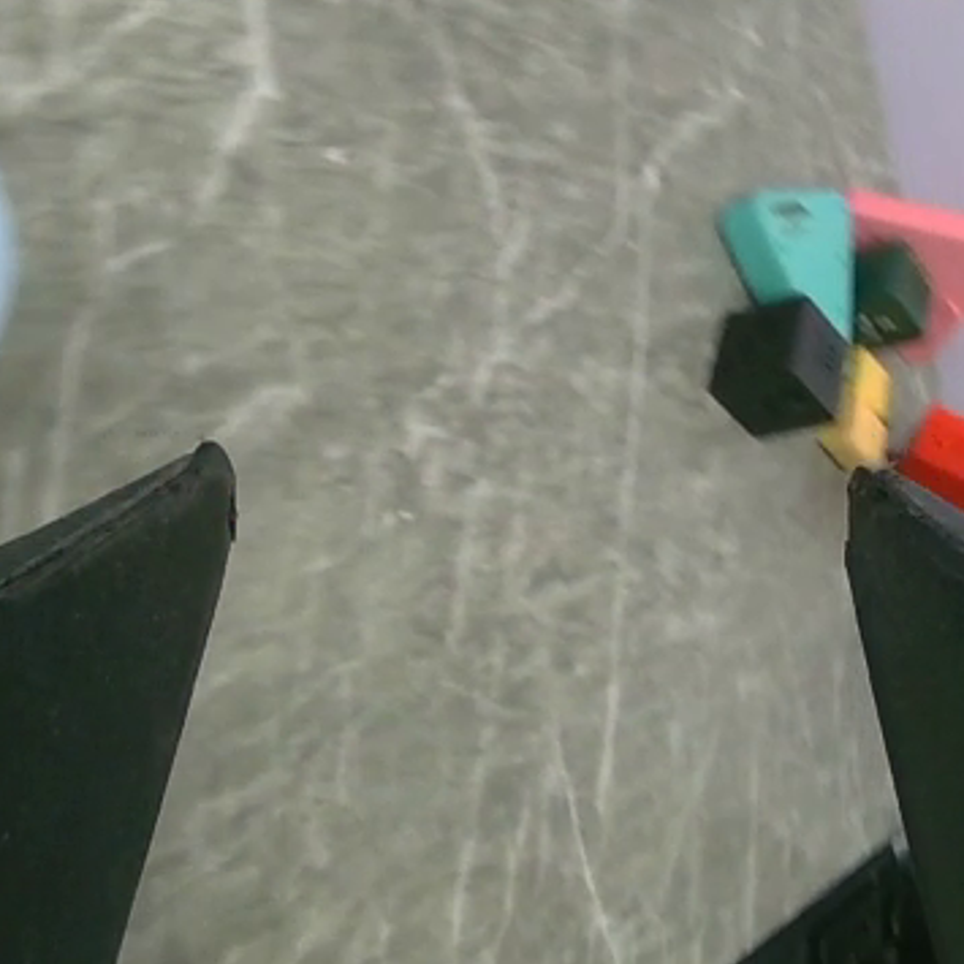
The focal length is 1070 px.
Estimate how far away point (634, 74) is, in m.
0.653
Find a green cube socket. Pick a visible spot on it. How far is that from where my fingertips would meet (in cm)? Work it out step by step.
Where the fingertips would meet: at (537, 483), depth ≈ 14.9 cm
Green cube socket: at (894, 294), depth ≈ 72.8 cm
Forward = object depth - fingertip depth = 72.8 - 14.9 = 57.9 cm
Right of the fingertips ≈ 22.1 cm
Down from the fingertips ≈ -6.0 cm
Total distance = √(forward² + right² + down²) = √(57.9² + 22.1² + (-6.0)²) = 62.3 cm
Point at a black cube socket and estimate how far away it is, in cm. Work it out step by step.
Location: (780, 351)
Opposite edges: (766, 434), (792, 298)
Span in pixels = √((792 - 766)² + (434 - 298)²) = 138 px
Real span ≈ 8.5 cm
Depth = focal length · real span / span in pixels = 1070 · 8.5 / 138 = 65.9 cm
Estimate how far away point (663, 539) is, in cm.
57.8
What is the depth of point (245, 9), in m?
0.444
